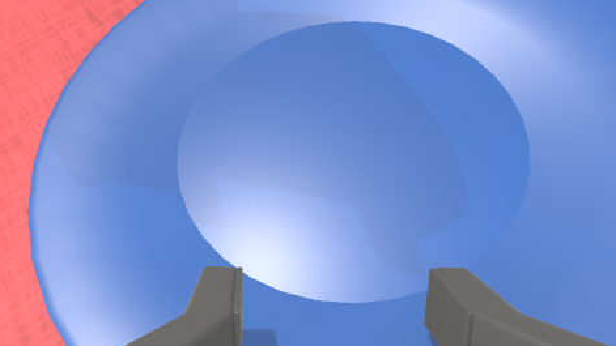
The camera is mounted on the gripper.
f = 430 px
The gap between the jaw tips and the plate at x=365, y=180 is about 52 millimetres.
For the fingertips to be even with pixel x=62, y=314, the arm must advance 10 millimetres.
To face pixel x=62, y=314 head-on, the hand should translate 76 millimetres left and 11 millimetres down.
